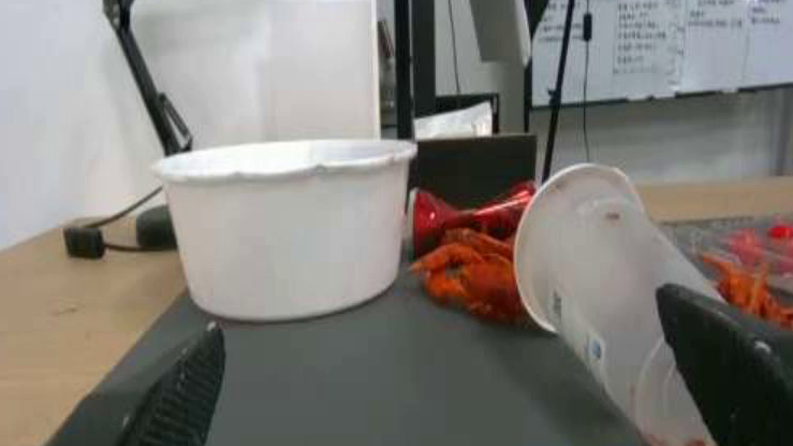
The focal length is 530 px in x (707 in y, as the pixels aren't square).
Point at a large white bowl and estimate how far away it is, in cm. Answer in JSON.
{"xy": [288, 226], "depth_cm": 36.8}
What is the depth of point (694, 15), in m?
2.53
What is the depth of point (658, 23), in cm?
253.3
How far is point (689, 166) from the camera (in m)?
2.88
